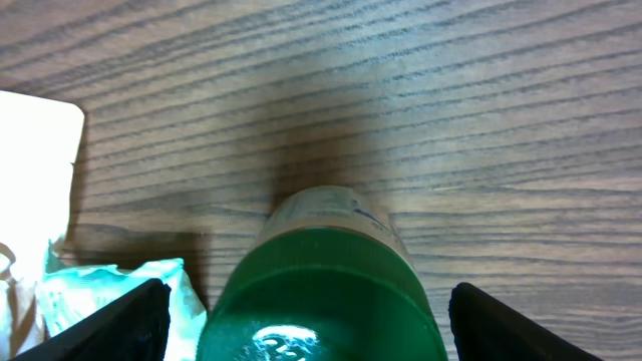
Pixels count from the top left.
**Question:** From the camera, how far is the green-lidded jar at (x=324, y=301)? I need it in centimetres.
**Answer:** Roughly 6.8 centimeters

